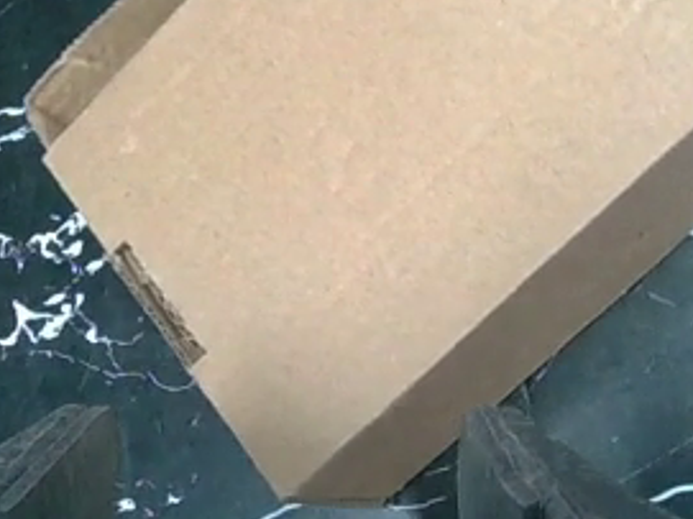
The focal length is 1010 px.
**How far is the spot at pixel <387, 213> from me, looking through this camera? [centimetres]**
Its depth is about 17.4 centimetres.

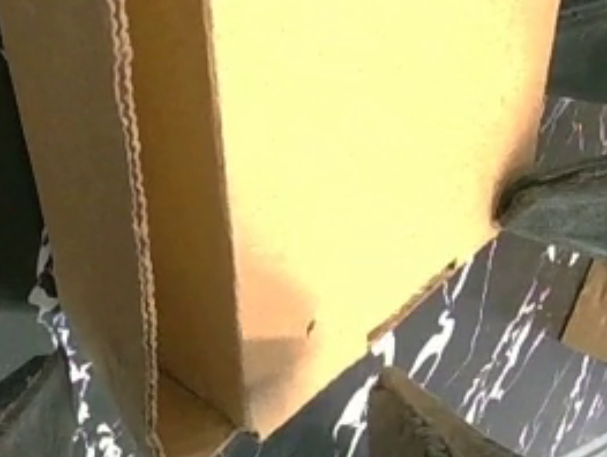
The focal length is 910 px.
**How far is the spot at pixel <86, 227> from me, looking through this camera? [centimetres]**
Its depth is about 13.7 centimetres.

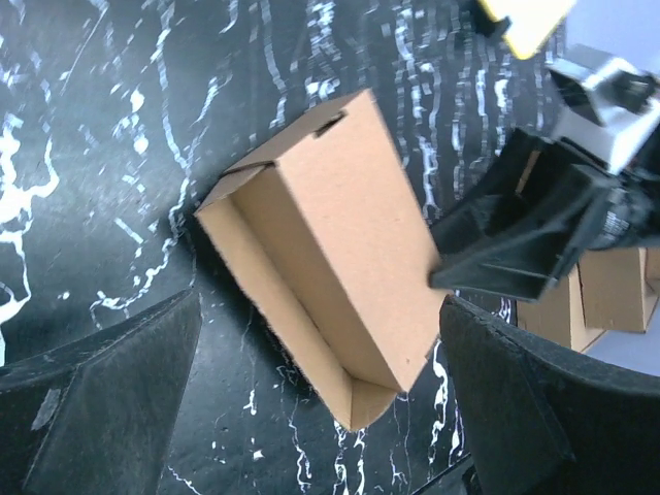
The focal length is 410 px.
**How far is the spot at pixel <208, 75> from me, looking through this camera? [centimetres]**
Its depth is about 23.1 centimetres.

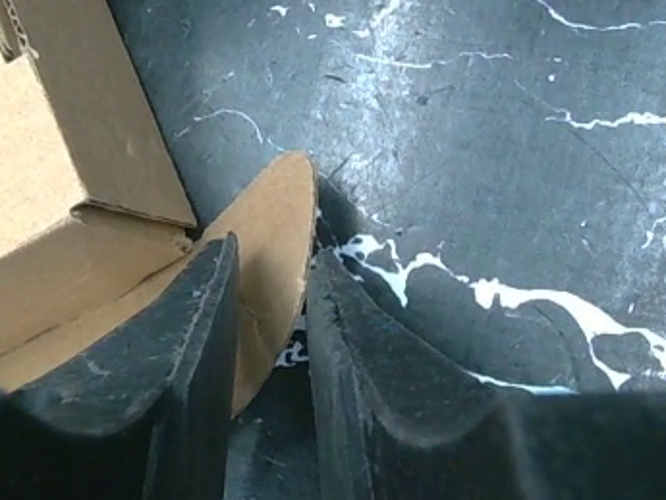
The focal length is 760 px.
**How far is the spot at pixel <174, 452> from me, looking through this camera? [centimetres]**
Its depth is about 6.6 centimetres.

